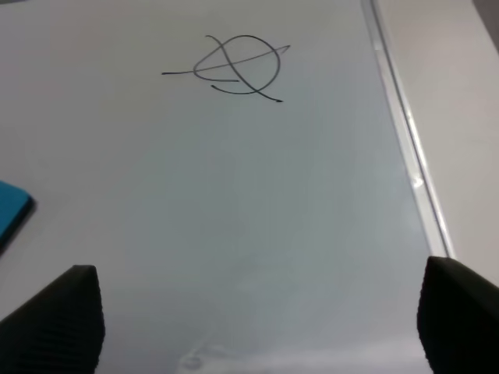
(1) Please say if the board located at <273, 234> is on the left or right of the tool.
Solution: right
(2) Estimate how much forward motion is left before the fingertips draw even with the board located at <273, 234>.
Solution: 26.1 centimetres
